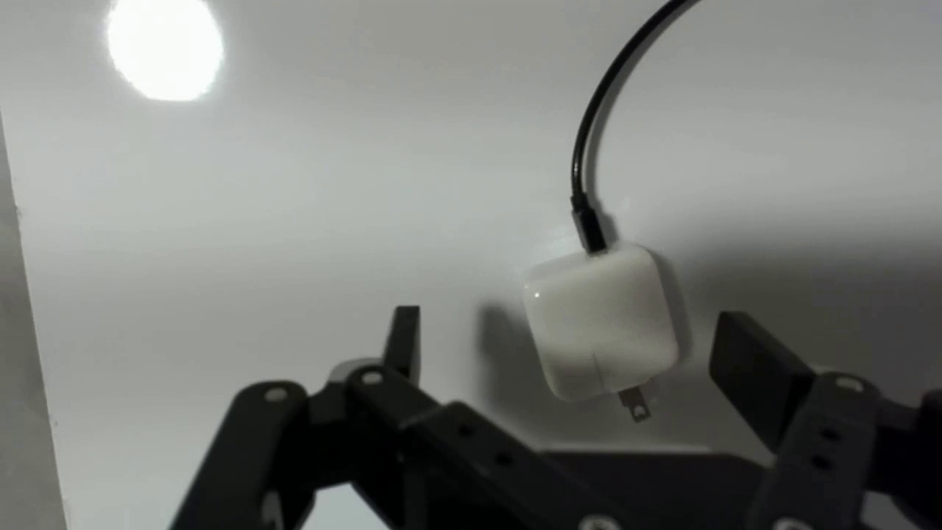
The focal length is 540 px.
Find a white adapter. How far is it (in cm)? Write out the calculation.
Location: (593, 295)
Edge pixels: (534, 339), (666, 304)
Apparent size = √((666 - 534)² + (339 - 304)²) = 137 px
True size ≈ 4.6 cm
Distance = focal length · true size / apparent size = 540 · 4.6 / 137 = 18.1 cm
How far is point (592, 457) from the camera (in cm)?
9.5
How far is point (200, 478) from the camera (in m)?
0.085
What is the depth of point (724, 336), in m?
0.154
